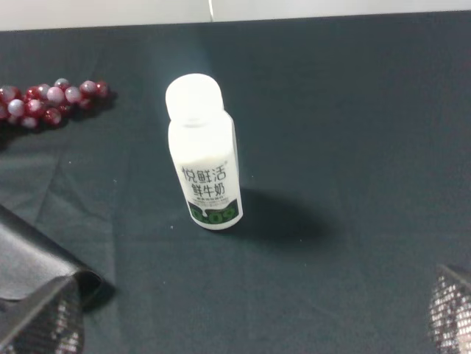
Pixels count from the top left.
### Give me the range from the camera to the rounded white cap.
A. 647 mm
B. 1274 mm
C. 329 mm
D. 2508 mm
C

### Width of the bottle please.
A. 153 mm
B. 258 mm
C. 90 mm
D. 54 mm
D

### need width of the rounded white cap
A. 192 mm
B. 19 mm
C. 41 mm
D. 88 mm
C

